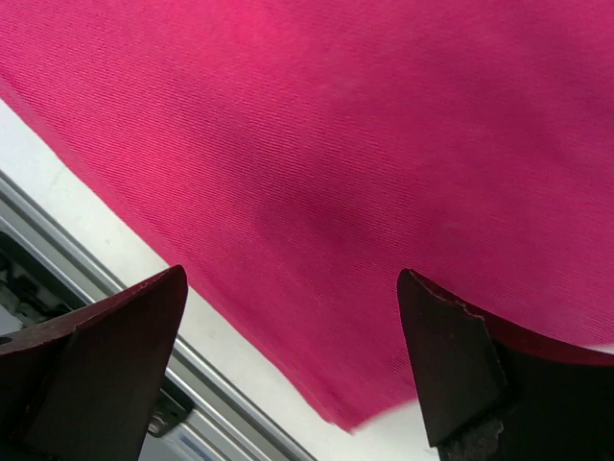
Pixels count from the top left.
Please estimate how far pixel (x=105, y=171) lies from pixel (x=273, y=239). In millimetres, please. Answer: ~101mm
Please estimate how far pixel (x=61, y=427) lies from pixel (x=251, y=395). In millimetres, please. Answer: ~186mm
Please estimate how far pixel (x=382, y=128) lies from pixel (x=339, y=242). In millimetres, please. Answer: ~54mm
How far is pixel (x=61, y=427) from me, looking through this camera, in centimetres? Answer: ~7.5cm
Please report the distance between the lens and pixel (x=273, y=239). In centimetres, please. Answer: ~18.1cm
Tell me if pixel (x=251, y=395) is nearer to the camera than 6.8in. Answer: no
